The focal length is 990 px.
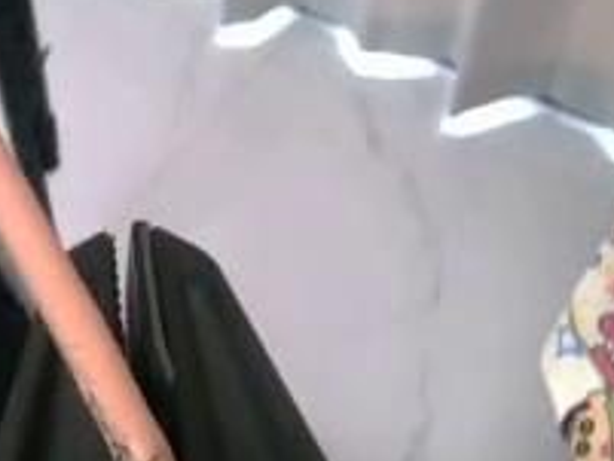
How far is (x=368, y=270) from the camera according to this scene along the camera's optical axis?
1.422 metres

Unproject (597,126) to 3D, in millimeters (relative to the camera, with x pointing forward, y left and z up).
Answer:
(1526, -385, 142)

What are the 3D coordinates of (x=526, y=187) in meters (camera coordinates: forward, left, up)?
(1.499, -0.290, 0.058)

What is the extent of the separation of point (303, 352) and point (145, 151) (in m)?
0.414

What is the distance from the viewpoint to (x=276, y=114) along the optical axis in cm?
157.0

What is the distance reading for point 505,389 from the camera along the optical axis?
133.4cm

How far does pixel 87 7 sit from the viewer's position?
1693mm

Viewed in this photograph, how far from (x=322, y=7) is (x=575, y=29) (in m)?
0.397

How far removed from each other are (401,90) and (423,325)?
15.71 inches

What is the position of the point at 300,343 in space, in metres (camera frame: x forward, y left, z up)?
(1.353, 0.012, -0.149)

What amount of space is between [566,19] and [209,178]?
1.673ft

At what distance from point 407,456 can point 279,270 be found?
0.310 m

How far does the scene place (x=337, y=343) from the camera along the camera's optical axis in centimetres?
135.7

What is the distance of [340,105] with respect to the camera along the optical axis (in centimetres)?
157.8

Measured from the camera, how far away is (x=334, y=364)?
52.74 inches

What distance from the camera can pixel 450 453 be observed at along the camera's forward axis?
1281 mm

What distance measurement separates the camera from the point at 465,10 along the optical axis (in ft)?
4.714
